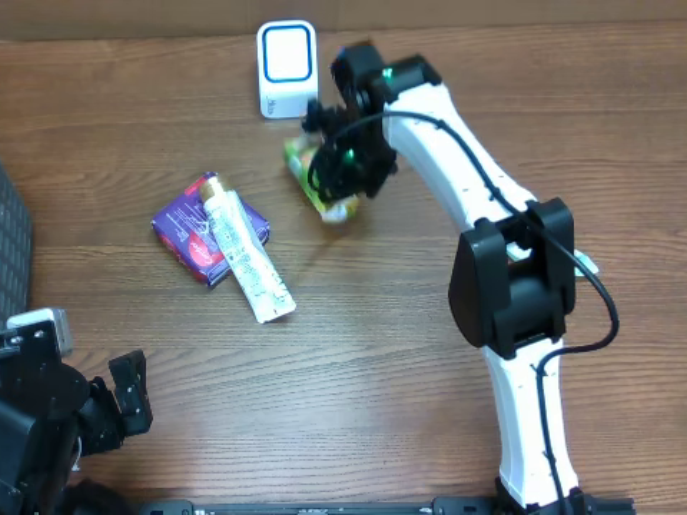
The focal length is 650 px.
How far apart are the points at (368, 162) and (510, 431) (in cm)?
33.3
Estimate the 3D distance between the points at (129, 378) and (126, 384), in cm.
0.5
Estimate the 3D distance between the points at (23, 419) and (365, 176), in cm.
53.1
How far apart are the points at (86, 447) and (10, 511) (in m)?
0.134
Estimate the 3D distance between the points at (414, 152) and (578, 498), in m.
0.388
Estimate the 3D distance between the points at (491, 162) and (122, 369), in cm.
36.9
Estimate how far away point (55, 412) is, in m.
0.416
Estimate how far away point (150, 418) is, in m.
0.561
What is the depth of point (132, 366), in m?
0.551
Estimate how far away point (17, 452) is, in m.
0.401
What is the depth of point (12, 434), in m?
0.399
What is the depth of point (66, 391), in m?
0.431
